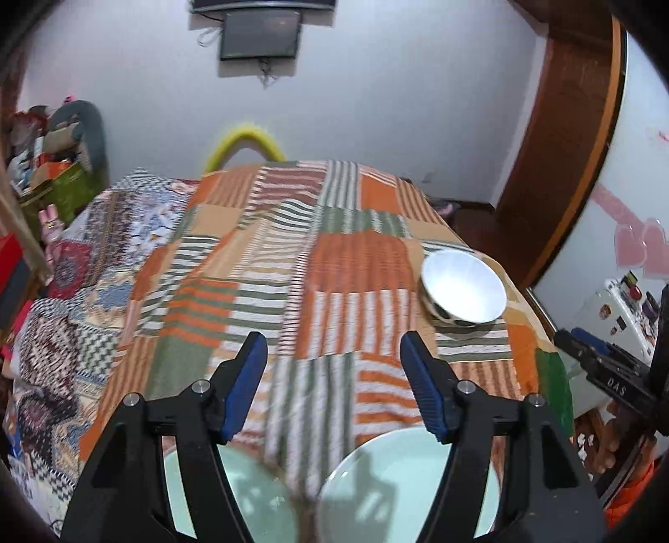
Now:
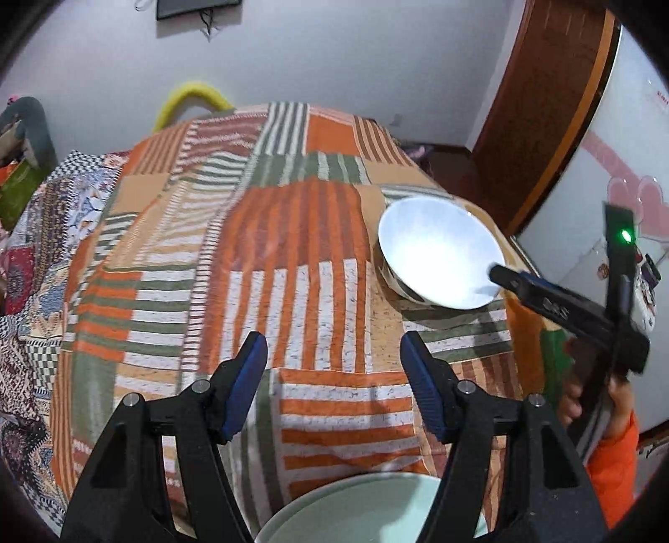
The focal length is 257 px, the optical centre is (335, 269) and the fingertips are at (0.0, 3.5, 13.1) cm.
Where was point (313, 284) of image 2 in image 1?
[378, 303]
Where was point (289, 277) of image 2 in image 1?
[360, 298]
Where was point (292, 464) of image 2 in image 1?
[361, 419]
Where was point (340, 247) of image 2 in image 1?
[395, 281]
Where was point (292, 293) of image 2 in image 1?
[363, 308]
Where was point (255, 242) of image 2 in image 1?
[333, 273]
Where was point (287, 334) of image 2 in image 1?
[361, 332]
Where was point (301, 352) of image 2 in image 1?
[373, 342]
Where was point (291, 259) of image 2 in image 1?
[361, 287]
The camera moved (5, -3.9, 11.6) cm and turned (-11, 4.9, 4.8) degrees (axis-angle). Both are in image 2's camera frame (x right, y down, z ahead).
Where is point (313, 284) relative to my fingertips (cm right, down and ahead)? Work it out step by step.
Same point in image 1: (378, 303)
Lens distortion: small
Corrected for the turn = (378, 303) rotated by (11, -4.9, -4.8) degrees = (356, 251)
Shift in x = 356 − 313 = 43 px
Pixels from centre = 356 − 335 = 21 px
Depth = (focal length × move right − pixels from centre × move ahead) / shift = (257 × 5 − 21 × 11.6) / 43 = (1285 − 243.6) / 43 = 1041.4 / 43 = 24.2 cm
Right of the camera = (x − centre x) × depth / focal length = (313 − 335) × 24.2 / 257 = -2.1 cm
Down from the camera = (y − centre y) × depth / focal length = (284 − 269) × 24.2 / 257 = 1.4 cm
From the fingertips = (right, down, depth) − fingertips = (-2.1, 1.4, 24.2) − (0.0, 3.5, 13.1) = (-2.1, -2.1, 11.1) cm
If I closed now, would that point be between the fingertips? no
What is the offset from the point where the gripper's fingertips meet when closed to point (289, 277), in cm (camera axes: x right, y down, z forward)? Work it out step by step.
Same point in image 1: (360, 298)
Lens distortion: small
Corrected for the turn = (360, 298) rotated by (11, -4.9, -4.8) degrees = (338, 247)
Shift in x = 338 − 289 = 49 px
Pixels from centre = 338 − 335 = 3 px
Depth = (focal length × move right − pixels from centre × move ahead) / shift = (257 × 5 − 3 × 11.6) / 49 = (1285 − 34.8) / 49 = 1250.2 / 49 = 25.5 cm
Right of the camera = (x − centre x) × depth / focal length = (289 − 335) × 25.5 / 257 = -4.6 cm
Down from the camera = (y − centre y) × depth / focal length = (277 − 269) × 25.5 / 257 = 0.8 cm
From the fingertips = (right, down, depth) − fingertips = (-4.6, 0.8, 25.5) − (0.0, 3.5, 13.1) = (-4.6, -2.7, 12.4) cm
If I closed now, would that point be between the fingertips? no
